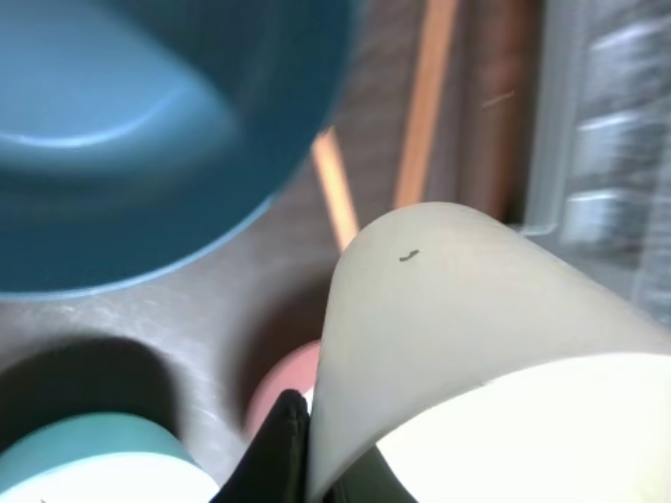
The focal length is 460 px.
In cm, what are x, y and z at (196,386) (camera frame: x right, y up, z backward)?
(-7.4, -7.2, -23.6)

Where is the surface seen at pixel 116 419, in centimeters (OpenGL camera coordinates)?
(-10.2, -7.9, -20.4)

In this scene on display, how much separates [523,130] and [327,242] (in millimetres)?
139

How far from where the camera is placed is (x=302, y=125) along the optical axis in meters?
0.170

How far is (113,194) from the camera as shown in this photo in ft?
0.563

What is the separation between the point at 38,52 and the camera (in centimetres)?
15.5

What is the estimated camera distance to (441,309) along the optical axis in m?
0.082

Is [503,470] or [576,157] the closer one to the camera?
[503,470]

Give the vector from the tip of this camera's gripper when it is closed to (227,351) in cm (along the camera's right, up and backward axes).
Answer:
(-5.1, -2.0, -14.5)

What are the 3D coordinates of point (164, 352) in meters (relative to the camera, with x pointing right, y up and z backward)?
(-0.086, -0.051, -0.221)

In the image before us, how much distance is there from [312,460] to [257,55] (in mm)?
161

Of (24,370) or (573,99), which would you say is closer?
(24,370)

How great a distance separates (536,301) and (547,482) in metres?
0.063

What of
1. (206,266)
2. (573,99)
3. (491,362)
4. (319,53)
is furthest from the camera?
(573,99)

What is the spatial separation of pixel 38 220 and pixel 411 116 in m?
0.188

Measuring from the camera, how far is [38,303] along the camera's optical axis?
18.3cm

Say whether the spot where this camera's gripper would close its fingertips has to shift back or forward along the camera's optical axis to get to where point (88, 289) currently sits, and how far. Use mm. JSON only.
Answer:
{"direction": "forward", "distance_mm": 48}

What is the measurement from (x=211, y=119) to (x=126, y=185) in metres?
0.044

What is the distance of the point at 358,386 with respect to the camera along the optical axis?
76 millimetres

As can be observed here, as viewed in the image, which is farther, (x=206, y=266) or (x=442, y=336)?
(x=206, y=266)

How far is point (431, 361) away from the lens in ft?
0.231

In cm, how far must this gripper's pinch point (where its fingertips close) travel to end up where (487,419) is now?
5.2

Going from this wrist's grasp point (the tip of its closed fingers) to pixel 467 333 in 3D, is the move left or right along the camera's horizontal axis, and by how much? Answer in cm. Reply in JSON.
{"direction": "right", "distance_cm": 2.8}

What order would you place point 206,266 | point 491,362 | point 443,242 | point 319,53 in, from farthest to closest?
point 206,266 → point 319,53 → point 443,242 → point 491,362

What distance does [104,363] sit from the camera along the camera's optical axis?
0.676 ft

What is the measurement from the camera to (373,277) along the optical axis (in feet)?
0.350

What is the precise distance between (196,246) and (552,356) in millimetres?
125
